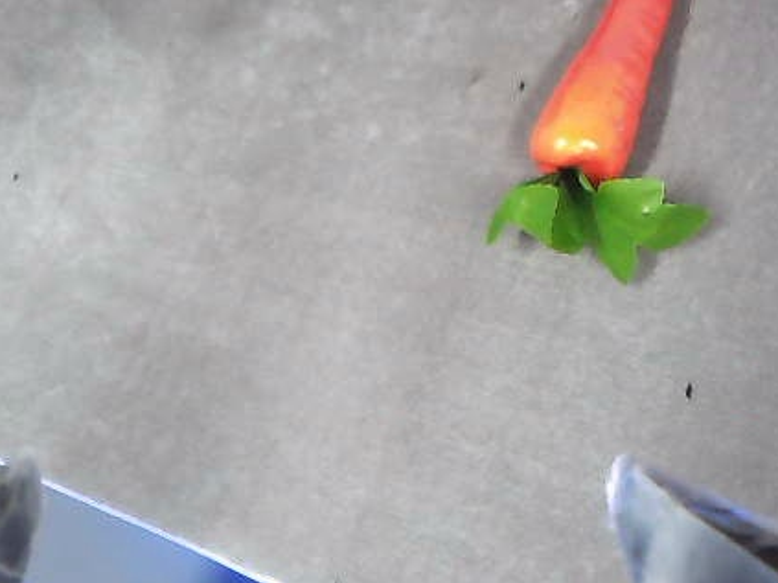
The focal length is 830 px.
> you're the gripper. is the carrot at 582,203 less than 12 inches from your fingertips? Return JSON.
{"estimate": true}
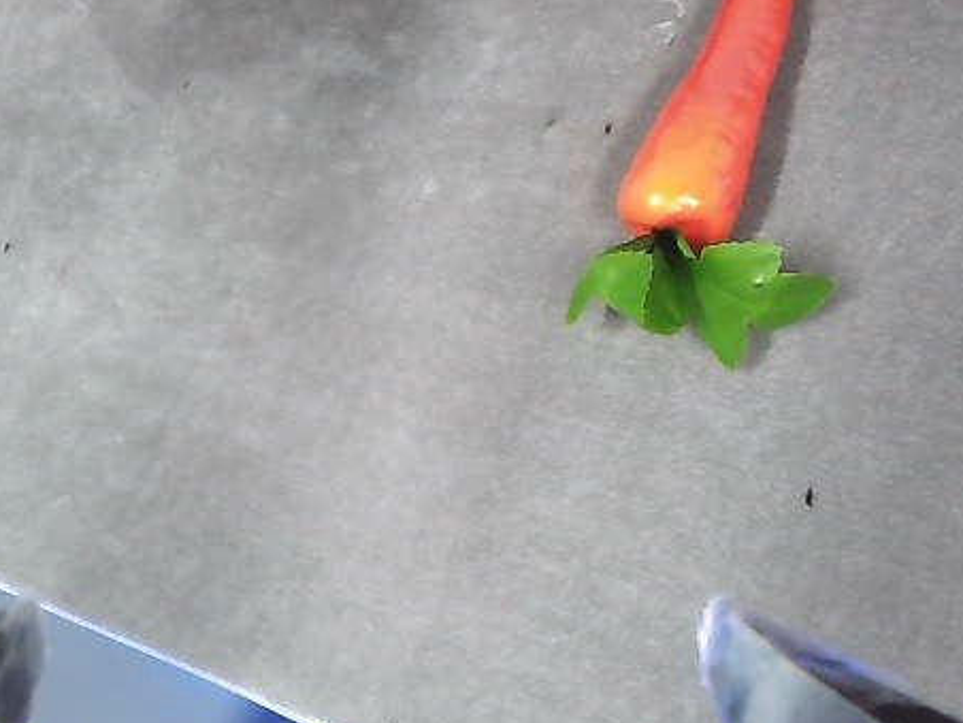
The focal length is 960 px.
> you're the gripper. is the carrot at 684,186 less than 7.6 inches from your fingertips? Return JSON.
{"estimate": false}
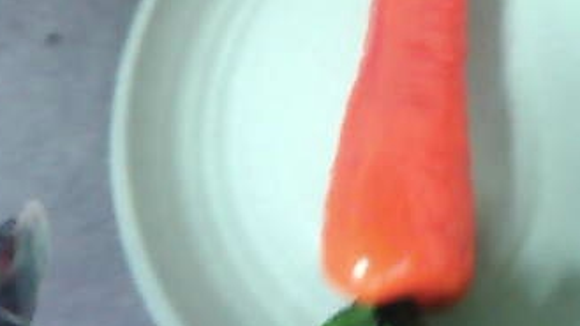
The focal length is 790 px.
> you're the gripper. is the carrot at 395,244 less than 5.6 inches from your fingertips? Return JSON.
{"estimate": true}
